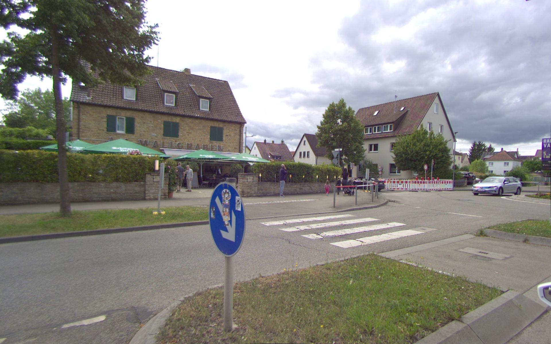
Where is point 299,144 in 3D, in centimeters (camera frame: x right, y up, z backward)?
(464, 596, -5986)

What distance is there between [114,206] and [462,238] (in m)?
11.0

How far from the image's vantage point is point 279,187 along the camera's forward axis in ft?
54.3

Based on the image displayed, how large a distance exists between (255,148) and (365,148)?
37.4m

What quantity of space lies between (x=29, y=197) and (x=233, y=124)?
2059cm

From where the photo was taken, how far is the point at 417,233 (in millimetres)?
7189

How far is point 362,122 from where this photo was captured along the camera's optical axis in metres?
45.7

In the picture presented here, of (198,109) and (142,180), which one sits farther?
(198,109)

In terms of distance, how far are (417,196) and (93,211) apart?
57.5 ft

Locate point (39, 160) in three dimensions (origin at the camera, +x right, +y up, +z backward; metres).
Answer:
(-9.33, 0.51, -11.07)

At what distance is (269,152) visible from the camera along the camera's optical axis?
76.2 meters

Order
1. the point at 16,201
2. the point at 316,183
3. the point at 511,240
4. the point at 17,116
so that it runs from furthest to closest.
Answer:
1. the point at 17,116
2. the point at 316,183
3. the point at 16,201
4. the point at 511,240

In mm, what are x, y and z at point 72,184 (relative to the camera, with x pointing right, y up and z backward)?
(-8541, -415, -11786)

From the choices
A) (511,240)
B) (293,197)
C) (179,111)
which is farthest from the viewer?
(179,111)

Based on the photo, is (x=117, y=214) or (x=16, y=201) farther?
(x=16, y=201)

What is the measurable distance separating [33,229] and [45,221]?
69 centimetres

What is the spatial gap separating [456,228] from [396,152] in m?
28.8

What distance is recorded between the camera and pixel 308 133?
59.2 meters

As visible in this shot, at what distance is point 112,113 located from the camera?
24.1 meters

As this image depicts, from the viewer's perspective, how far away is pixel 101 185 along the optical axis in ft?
40.4

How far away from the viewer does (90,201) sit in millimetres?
11421

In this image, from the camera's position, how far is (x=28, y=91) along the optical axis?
45838mm
